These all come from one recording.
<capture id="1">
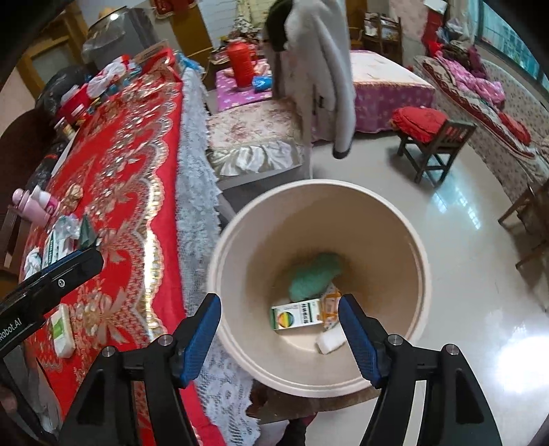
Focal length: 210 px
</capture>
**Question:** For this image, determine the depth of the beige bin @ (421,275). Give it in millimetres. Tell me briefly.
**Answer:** It's roughly 211 millimeters from the lens.

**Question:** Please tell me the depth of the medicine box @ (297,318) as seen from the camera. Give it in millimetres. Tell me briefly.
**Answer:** The camera is 414 millimeters from the medicine box @ (297,318).

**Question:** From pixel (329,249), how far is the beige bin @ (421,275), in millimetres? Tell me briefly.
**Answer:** 213 millimeters or so.

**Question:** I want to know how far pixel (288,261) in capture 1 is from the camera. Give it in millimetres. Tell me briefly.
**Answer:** Approximately 429 millimeters.

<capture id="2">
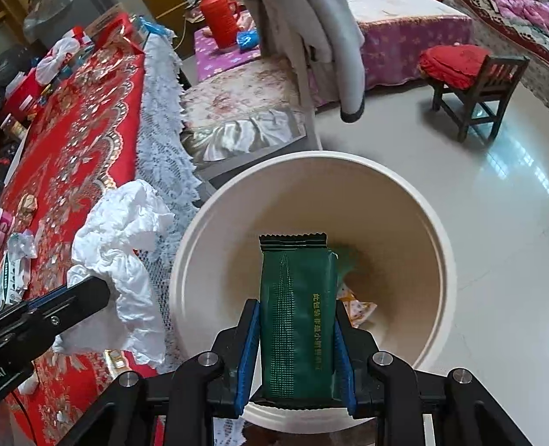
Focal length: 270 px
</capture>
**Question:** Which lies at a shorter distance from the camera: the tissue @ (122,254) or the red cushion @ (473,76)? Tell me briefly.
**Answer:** the tissue

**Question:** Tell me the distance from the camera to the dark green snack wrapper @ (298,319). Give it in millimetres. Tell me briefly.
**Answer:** Roughly 102 millimeters.

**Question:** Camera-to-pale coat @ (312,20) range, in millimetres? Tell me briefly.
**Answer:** The depth is 414 millimeters.

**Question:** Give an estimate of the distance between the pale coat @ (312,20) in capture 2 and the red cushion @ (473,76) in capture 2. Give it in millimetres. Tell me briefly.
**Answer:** Best guess: 781 millimeters.

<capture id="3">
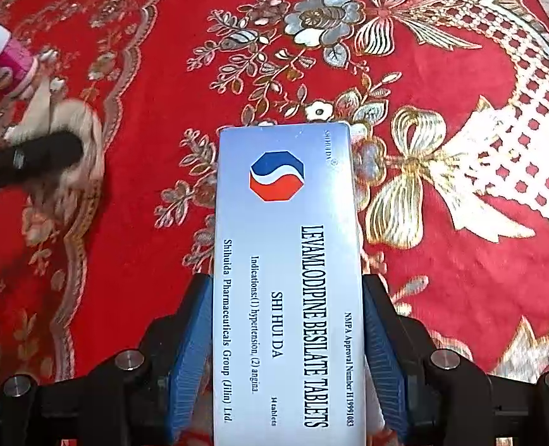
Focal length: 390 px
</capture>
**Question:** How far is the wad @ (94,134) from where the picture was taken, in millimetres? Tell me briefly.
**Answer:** About 181 millimeters from the camera.

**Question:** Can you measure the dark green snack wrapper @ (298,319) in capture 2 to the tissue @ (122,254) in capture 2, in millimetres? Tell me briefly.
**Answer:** Around 100 millimeters.

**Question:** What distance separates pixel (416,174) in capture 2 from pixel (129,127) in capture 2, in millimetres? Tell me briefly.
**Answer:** My estimate is 1052 millimeters.

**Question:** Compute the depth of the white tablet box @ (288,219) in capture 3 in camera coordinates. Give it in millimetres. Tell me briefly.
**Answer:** That's 121 millimeters.

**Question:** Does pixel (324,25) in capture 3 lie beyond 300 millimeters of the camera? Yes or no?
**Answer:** no

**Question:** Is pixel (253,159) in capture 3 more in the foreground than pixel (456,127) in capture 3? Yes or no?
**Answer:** yes

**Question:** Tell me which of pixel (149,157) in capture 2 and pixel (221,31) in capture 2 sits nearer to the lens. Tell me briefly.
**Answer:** Pixel (149,157) in capture 2, it seems.

